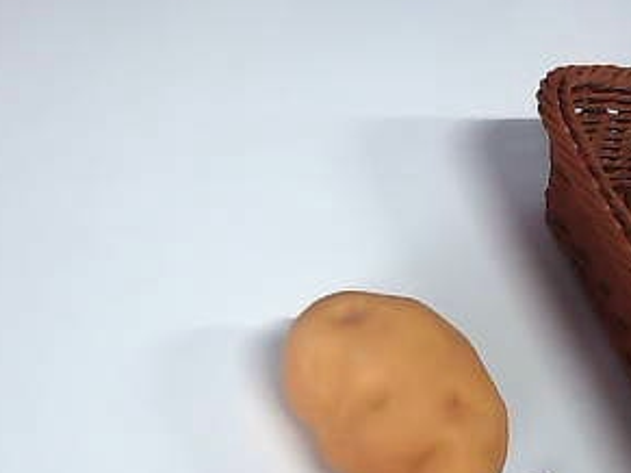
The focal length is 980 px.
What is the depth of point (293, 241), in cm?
42.2
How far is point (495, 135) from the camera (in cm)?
51.7
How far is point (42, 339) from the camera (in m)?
0.351
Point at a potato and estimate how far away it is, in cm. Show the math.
Position in the image: (393, 391)
Opposite edges: (319, 452), (475, 354)
Span in the image = √((475 - 319)² + (452 - 354)²) = 184 px
Physical span ≈ 6.5 cm
Distance from the camera = focal length × physical span / span in the image = 980 × 6.5 / 184 = 34.6 cm
